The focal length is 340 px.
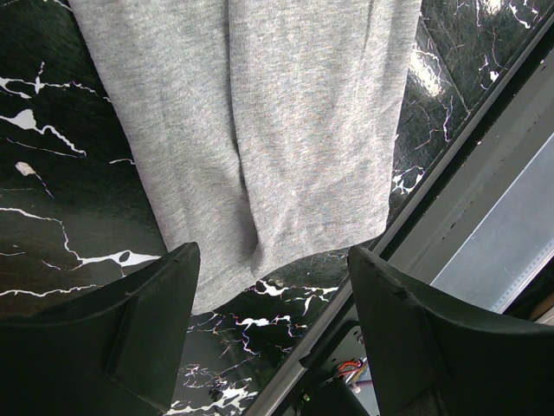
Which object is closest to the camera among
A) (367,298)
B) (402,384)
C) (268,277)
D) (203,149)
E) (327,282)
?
(402,384)

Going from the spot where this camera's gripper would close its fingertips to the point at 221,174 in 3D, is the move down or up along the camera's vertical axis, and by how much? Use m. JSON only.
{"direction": "up", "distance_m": 0.039}

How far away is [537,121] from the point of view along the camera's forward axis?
346 millimetres

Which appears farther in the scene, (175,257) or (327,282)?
(327,282)

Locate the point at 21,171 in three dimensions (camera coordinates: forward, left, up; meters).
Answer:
(0.139, 0.107, 0.017)

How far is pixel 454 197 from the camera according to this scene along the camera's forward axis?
1.119ft

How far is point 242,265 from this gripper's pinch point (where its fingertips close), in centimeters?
8.6

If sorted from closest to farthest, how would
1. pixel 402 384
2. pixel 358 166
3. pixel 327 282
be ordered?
pixel 402 384 → pixel 358 166 → pixel 327 282

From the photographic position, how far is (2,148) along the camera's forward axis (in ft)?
0.43

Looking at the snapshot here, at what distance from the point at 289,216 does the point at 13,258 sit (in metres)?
0.15

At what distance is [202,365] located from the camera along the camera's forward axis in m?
0.27

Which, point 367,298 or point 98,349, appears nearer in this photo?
point 98,349

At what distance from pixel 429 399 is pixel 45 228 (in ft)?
0.55

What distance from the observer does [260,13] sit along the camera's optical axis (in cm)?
14.9

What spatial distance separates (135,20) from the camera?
0.13m

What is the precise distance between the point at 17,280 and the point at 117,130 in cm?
8.8

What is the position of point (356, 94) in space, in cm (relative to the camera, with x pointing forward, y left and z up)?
(20.1, -4.7, 6.9)

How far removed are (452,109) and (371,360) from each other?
9.04 inches

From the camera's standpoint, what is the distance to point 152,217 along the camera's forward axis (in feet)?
0.60

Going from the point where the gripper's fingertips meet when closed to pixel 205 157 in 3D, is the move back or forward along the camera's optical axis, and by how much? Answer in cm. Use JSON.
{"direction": "forward", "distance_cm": 2.6}

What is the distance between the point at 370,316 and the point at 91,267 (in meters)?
0.14

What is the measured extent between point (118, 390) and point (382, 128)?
8.24 inches

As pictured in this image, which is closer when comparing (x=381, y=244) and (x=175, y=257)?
(x=175, y=257)

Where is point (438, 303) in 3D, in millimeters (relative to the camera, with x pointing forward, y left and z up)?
(85, -40, -23)

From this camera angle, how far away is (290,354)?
0.34m

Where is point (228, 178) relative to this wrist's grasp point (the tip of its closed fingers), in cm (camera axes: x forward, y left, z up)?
(3.9, 2.5, 3.8)

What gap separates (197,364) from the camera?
0.878 feet
